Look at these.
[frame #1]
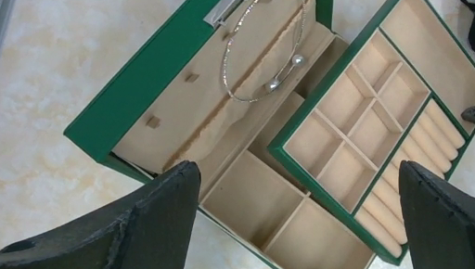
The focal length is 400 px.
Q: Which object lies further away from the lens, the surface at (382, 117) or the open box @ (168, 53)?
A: the surface at (382, 117)
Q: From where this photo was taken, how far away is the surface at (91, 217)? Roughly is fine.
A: 0.10 meters
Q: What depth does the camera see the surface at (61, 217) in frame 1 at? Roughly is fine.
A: 0.44 meters
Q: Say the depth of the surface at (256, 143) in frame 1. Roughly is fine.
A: 0.39 meters
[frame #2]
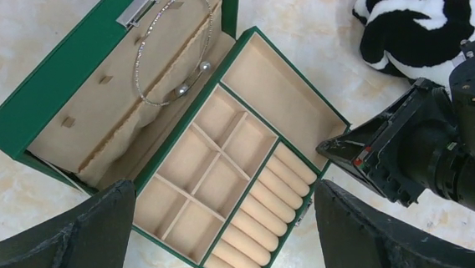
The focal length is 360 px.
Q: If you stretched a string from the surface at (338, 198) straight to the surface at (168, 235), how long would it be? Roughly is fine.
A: 0.22 meters
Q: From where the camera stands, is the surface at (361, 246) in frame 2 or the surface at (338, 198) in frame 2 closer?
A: the surface at (361, 246) in frame 2
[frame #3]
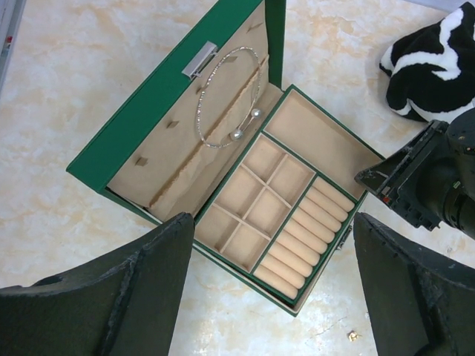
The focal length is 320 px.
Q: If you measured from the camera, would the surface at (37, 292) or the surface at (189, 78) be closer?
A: the surface at (37, 292)
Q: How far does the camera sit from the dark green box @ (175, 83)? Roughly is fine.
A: 0.23 meters
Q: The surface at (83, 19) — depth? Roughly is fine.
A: 0.47 meters
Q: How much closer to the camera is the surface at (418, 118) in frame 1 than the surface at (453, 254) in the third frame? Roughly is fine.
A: 0.12 meters
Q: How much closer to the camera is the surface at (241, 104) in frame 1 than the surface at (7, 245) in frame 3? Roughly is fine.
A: 0.06 meters
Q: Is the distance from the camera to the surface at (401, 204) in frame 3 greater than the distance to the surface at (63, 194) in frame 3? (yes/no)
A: no
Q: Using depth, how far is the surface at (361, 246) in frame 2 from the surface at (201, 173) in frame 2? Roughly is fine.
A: 0.24 meters
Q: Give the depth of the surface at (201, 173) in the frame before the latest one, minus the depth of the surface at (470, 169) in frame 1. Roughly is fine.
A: -0.12 meters
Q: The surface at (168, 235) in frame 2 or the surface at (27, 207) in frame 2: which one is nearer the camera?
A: the surface at (168, 235) in frame 2
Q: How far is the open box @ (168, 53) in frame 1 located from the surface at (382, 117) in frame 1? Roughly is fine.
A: 0.20 meters
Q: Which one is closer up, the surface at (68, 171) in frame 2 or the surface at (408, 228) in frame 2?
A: the surface at (408, 228) in frame 2
